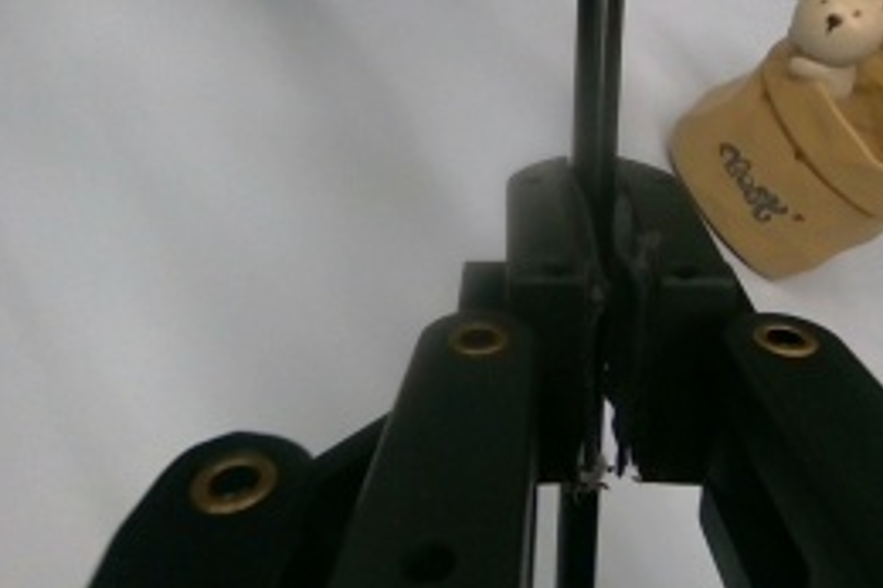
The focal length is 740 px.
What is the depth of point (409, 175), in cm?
25.9
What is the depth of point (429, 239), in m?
0.249
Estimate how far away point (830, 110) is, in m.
0.236
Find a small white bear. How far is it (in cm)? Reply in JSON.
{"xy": [843, 15], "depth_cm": 22.5}
